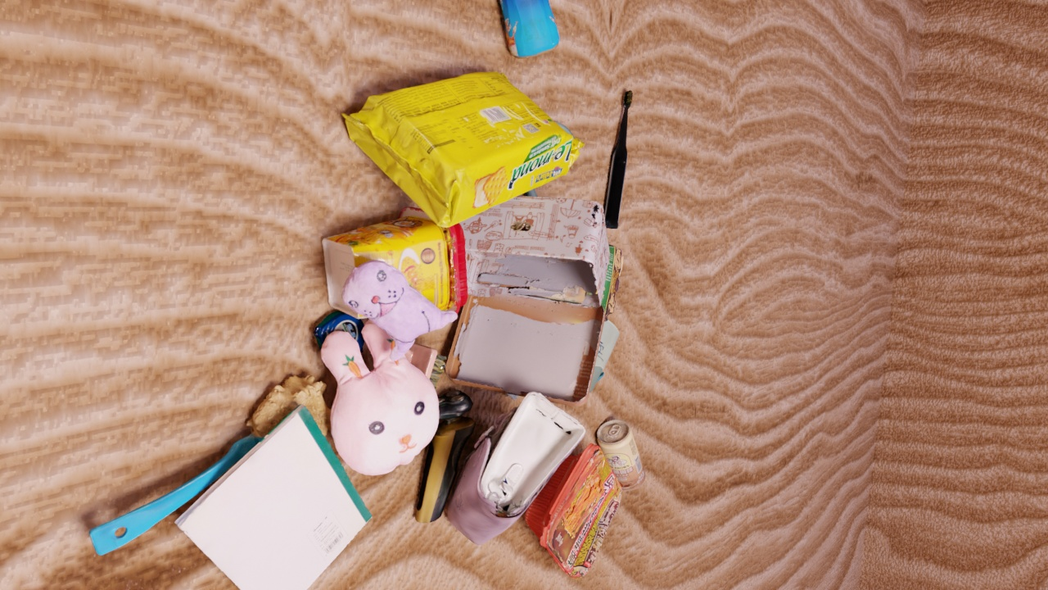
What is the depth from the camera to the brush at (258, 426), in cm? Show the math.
Opposite edges: (89, 531), (324, 400)
Actual size parallel to the image plane ~ 25.1 cm
Apparent size = sqrt((324 - 89)**2 + (531 - 400)**2) = 269 px
Focal length ~ 750 px
Distance from the camera = focal length * actual size / apparent size = 750 * 25.1 / 269 = 70.0 cm
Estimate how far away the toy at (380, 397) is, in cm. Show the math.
Opposite edges: (371, 322), (371, 476)
Actual size parallel to the image plane ~ 16.0 cm
Apparent size = 476 - 322 = 154 px
Distance from the camera = focal length * actual size / apparent size = 750 * 16.0 / 154 = 77.9 cm
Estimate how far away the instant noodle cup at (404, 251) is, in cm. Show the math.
Opposite edges: (324, 261), (465, 261)
Actual size parallel to the image plane ~ 15.0 cm
Apparent size = 465 - 324 = 141 px
Distance from the camera = focal length * actual size / apparent size = 750 * 15.0 / 141 = 79.8 cm
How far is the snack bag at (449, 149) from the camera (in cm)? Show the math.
Opposite edges: (344, 116), (583, 145)
Actual size parallel to the image plane ~ 26.4 cm
Apparent size = sqrt((583 - 344)**2 + (145 - 116)**2) = 241 px
Distance from the camera = focal length * actual size / apparent size = 750 * 26.4 / 241 = 82.2 cm
